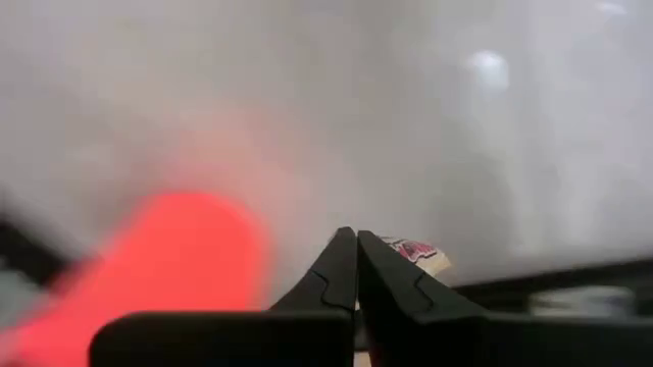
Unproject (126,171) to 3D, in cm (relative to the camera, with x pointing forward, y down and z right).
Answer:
(24.5, -1.0, -14.9)

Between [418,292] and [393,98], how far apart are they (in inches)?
5.53

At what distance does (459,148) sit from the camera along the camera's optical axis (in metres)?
0.20

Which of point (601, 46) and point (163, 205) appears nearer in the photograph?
point (601, 46)

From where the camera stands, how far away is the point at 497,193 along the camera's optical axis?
22.3 centimetres

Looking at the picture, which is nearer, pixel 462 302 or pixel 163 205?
pixel 462 302

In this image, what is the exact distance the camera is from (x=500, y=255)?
0.27m

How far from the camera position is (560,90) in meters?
0.17

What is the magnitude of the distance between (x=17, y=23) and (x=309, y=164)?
17.7 cm

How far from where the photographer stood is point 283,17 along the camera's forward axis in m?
0.16

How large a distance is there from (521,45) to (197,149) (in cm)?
19.9

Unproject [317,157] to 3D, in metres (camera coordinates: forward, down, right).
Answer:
(0.220, -0.018, -0.006)

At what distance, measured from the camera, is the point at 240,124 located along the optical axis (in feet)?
0.68

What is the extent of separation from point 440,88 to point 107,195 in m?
0.26

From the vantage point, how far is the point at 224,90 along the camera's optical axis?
19.3 cm

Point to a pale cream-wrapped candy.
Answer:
(417, 256)

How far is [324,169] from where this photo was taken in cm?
22.6

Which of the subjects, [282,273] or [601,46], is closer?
[601,46]
